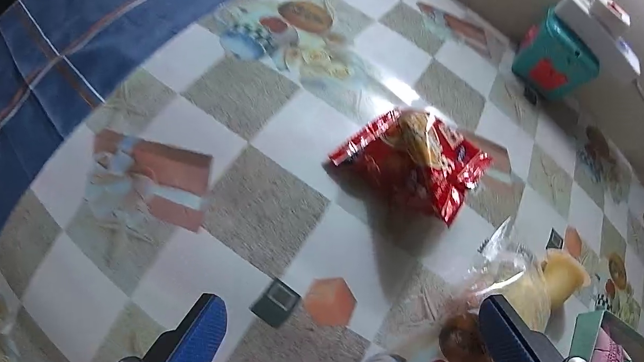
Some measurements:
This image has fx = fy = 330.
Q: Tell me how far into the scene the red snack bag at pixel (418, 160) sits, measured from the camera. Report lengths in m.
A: Around 0.192 metres
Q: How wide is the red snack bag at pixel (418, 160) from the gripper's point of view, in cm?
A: Around 8.3 centimetres
